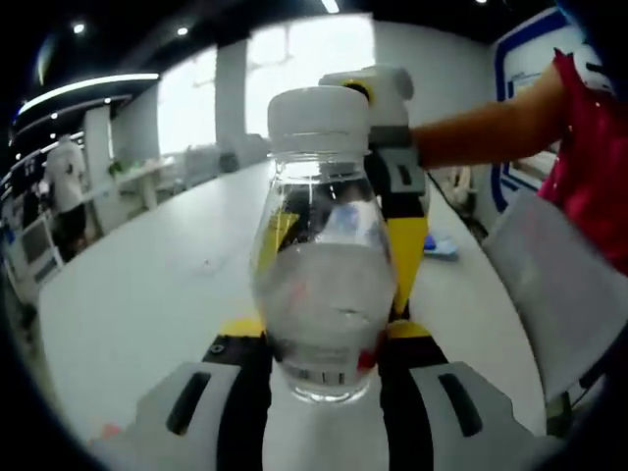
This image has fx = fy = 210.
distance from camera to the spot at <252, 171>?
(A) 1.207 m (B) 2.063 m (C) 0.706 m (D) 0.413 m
(A) 1.207 m
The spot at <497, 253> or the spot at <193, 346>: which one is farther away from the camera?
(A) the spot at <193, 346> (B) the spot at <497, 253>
(B) the spot at <497, 253>
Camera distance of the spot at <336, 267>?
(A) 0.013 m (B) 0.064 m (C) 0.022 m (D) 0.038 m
(B) 0.064 m
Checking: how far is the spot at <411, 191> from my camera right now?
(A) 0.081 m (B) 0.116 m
(B) 0.116 m
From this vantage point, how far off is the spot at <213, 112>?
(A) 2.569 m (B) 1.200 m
(A) 2.569 m
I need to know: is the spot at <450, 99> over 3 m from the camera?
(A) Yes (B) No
(B) No
